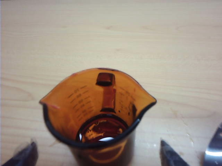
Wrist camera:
How far is the grenadine at (101, 130) from where the fingertips are? No need to be exact.
2 inches
